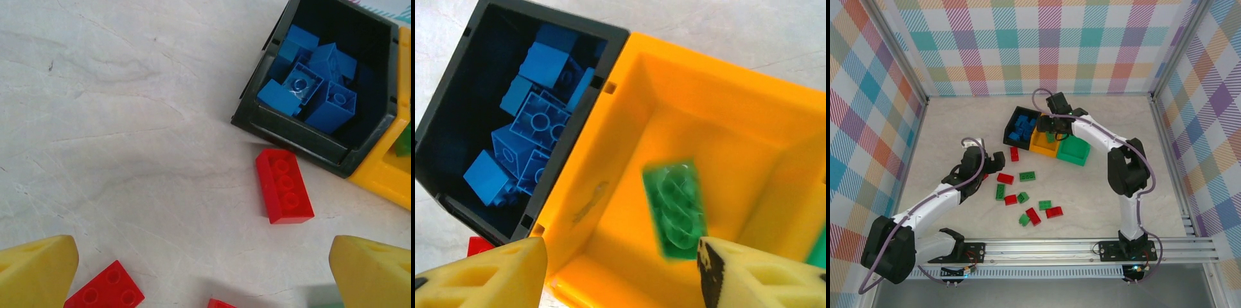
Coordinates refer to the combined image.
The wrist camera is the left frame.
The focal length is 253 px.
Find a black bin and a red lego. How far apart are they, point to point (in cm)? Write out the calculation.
Black bin: pixel (292, 137), depth ≈ 22.6 cm
Red lego: pixel (284, 186), depth ≈ 21.4 cm
Difference across the image ≈ 4.4 cm
Depth difference = 22.6 - 21.4 = 1.2 cm
Distance = √(difference across the image² + depth difference²) = √(4.4² + 1.2²) = 4.6 cm
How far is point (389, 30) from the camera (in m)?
0.265
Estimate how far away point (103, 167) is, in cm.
21.3
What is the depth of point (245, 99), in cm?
22.0
